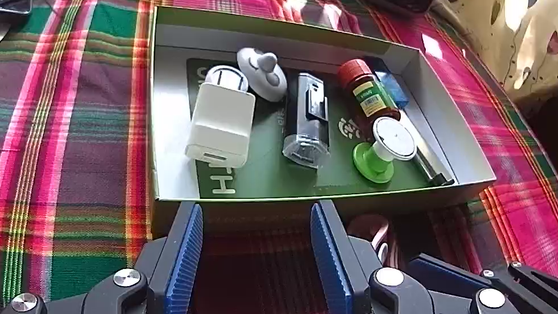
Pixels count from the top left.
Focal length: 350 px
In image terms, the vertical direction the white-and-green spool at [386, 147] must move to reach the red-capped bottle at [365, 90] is up.
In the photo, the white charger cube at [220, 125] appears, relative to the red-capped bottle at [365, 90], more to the left.
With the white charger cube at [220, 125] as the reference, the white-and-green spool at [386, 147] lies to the right in the picture.
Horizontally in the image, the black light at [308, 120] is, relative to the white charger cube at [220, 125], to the right.
